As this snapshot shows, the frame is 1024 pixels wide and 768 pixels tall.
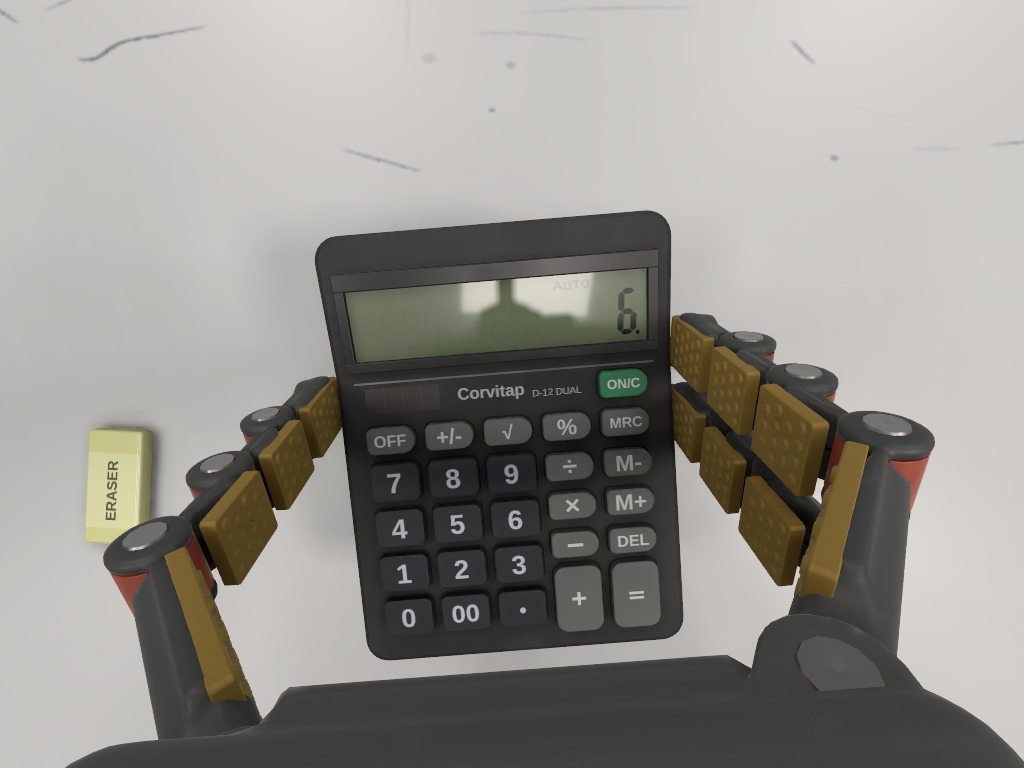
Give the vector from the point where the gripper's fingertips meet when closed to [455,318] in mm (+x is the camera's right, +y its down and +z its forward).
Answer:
(-17, -26, -7)

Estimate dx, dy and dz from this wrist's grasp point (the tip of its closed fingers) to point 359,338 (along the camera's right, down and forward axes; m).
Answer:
(-0.050, -0.019, -0.005)

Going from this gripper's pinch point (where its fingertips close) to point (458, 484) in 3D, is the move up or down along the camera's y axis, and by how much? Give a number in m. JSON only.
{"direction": "down", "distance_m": 0.032}

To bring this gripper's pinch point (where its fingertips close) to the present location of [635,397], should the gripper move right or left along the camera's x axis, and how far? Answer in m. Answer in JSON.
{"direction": "right", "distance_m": 0.046}

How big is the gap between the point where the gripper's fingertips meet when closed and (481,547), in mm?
56

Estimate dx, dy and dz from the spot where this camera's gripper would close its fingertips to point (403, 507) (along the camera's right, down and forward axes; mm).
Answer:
(-36, 41, 3)

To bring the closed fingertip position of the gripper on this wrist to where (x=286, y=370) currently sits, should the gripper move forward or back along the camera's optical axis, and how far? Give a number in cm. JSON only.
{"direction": "forward", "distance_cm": 8.0}

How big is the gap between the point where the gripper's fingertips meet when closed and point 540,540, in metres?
0.055

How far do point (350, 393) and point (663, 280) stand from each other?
11.4 centimetres

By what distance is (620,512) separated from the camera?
169mm

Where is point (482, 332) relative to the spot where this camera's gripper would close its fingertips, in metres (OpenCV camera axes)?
(-0.008, -0.021, -0.005)

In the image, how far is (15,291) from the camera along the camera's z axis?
250mm

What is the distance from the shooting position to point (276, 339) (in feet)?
0.818

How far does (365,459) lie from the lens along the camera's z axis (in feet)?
0.559

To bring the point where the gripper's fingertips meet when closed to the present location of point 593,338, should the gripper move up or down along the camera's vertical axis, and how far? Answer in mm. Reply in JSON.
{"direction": "up", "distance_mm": 19}

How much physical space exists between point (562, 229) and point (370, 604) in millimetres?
149

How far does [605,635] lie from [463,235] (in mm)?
151

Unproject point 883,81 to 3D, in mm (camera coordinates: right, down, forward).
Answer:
(190, -155, 245)

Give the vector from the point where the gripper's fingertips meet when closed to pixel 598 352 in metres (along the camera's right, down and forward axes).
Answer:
(0.032, -0.014, -0.004)

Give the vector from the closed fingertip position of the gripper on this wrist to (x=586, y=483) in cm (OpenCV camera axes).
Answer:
(2.9, 3.2, 0.2)
